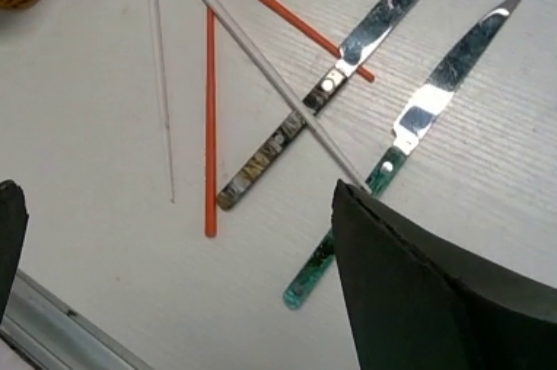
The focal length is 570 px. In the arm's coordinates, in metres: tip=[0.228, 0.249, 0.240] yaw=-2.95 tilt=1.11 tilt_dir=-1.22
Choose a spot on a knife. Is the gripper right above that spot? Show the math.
Knife: at (391, 9)
Spot straight below the gripper: (301, 228)
Offset right in the picture ≈ 0.061 m
Offset up in the picture ≈ 0.136 m
Picture right, in the arm's axes = (cos(yaw), sin(yaw)) = (cos(-2.95), sin(-2.95)) = (-0.982, -0.190)
Picture up, in the arm's axes = (-sin(yaw), cos(yaw)) = (0.190, -0.982)
Move = offset right · picture right + offset up · picture up = 0.061 · (-0.982, -0.190) + 0.136 · (0.190, -0.982) = (-0.034, -0.145) m
Target = tip + move = (0.228, 0.249) + (-0.034, -0.145) = (0.194, 0.104) m
Distance to move = √((-0.034)² + (-0.145)²) = 0.149 m
Lined up (within 0.02 m)? 0.149 ≥ 0.02, so no
